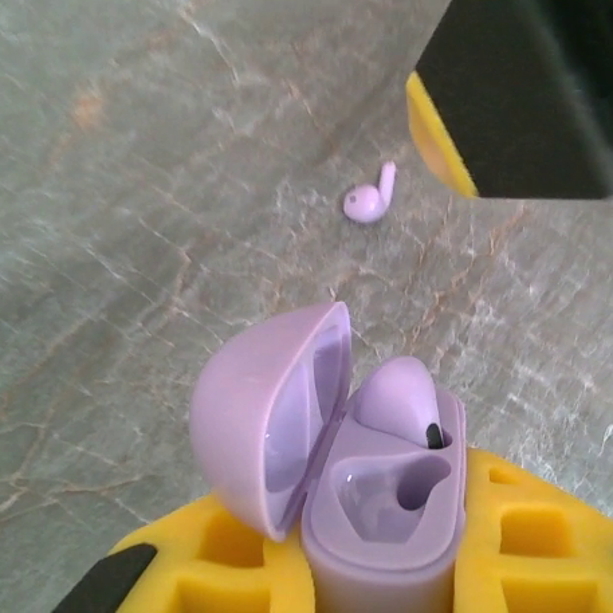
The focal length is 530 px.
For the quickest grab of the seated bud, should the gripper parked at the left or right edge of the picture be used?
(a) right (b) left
(a)

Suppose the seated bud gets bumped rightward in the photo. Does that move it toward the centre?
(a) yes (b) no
(b)

